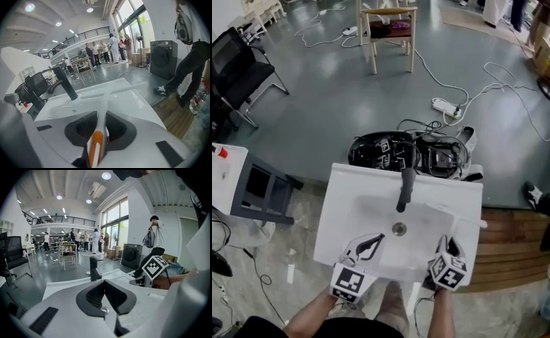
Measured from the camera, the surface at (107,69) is 2.37 metres away.
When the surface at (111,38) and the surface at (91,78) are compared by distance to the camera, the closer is the surface at (91,78).
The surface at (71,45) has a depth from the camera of 3.95 metres.
